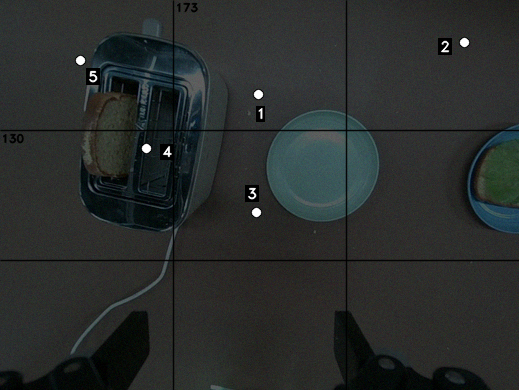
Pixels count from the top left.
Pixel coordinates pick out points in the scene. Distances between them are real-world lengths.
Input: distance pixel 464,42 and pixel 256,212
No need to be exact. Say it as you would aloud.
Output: Forty-seven centimetres
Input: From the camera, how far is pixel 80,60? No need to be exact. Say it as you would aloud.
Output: Fifty-six centimetres
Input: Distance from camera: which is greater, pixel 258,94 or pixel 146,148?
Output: Pixel 258,94
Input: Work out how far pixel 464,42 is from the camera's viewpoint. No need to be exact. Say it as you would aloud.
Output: Fifty-three centimetres
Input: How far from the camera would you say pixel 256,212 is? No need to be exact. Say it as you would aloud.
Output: Sixty centimetres
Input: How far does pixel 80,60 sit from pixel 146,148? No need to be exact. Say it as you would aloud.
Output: Twenty-nine centimetres
